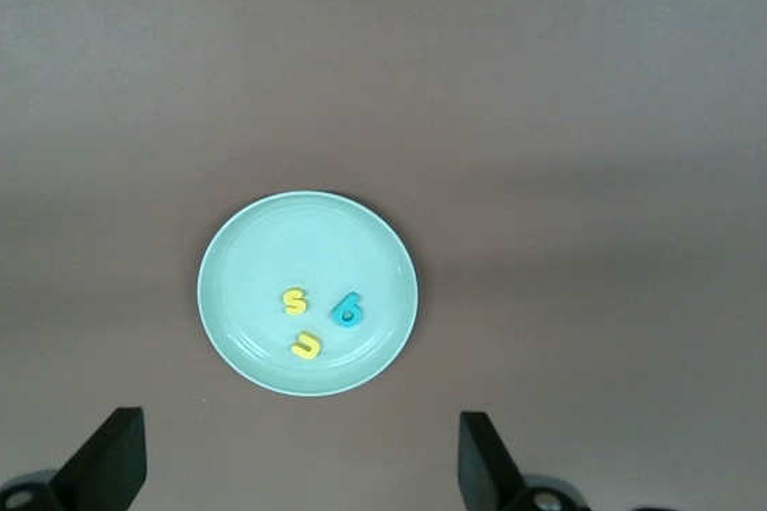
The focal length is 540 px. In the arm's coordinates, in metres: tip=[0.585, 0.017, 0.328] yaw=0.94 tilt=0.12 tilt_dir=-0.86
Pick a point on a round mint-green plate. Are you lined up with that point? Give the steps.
Round mint-green plate: pixel (318, 243)
Where the gripper would land: (335, 211)
Error right in the image: about -0.016 m
Error up in the image: about -0.030 m
Image right, in the arm's axes = (cos(yaw), sin(yaw)) = (cos(0.94), sin(0.94)) = (0.590, 0.808)
Image up, in the arm's axes = (-sin(yaw), cos(yaw)) = (-0.808, 0.590)
Move = error right * image right + error up * image up = -0.016 * (0.590, 0.808) + (-0.030) * (-0.808, 0.590) = (0.015, -0.031) m
New position = tip + move = (0.585, 0.017) + (0.015, -0.031) = (0.600, -0.014) m
Distance to move = sqrt(0.015^2 + (-0.031)^2) = 0.034 m
Lined up (within 0.02 m)? 0.034 >= 0.02, so no
